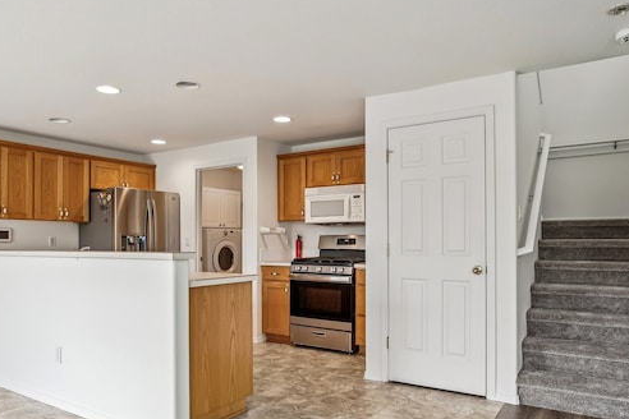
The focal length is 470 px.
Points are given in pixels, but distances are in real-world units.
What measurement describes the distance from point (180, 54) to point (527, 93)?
2819 millimetres

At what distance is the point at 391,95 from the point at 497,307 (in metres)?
1.83

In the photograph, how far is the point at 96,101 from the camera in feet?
13.0

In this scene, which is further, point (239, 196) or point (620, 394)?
point (239, 196)

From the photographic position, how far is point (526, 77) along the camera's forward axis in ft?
13.1

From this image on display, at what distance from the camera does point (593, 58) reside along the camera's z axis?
3.07m

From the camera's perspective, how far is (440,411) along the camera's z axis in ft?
10.0

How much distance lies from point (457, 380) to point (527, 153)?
6.45 ft

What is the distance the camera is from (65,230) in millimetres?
5547

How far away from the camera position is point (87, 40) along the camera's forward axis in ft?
9.07

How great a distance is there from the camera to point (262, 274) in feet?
17.6

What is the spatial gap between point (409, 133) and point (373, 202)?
62 centimetres

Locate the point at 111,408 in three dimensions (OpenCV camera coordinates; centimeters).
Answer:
(-124, 122, 280)

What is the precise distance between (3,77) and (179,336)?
7.79ft

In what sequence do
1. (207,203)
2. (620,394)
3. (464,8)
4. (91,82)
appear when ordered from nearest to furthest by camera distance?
1. (464,8)
2. (620,394)
3. (91,82)
4. (207,203)

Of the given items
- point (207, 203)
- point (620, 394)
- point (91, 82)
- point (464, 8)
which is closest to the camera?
point (464, 8)

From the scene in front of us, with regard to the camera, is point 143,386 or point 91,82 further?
point 91,82

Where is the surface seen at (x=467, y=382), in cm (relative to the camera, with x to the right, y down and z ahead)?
(113, 128, 339)

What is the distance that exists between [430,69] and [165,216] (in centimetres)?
379

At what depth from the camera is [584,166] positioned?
5.20 metres

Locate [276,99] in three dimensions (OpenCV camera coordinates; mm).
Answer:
(-315, -915, 3934)

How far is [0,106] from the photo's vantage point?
13.4 feet

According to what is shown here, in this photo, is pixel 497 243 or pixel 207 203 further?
pixel 207 203
